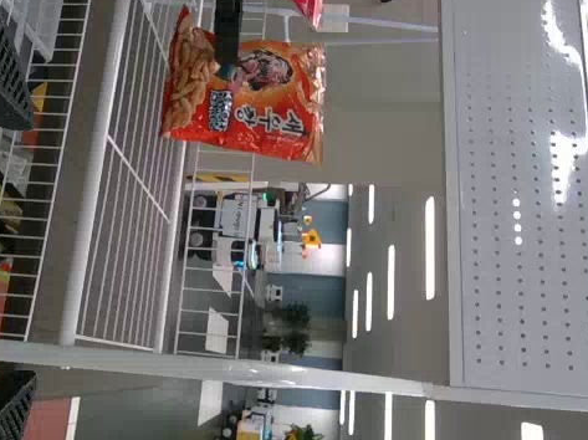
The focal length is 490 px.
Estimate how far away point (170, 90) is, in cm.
58.0
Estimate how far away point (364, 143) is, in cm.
203.8
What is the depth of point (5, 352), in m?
0.350
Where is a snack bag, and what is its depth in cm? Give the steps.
Position in the image: (260, 105)
Endpoints: (171, 71), (321, 100)
Span in pixels = √((321 − 171)² + (100 − 71)²) = 153 px
Real span ≈ 19.1 cm
Depth = focal length × real span ÷ span in pixels = 490 × 19.1 ÷ 153 = 61.2 cm
